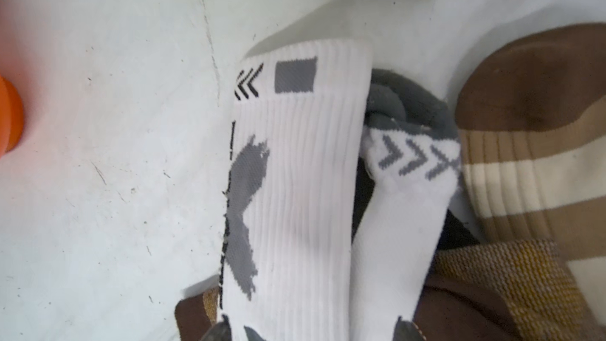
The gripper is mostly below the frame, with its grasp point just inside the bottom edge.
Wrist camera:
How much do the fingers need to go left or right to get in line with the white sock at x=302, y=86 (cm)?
left: 0.6
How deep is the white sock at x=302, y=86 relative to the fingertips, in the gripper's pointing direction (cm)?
7.9
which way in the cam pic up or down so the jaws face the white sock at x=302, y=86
up
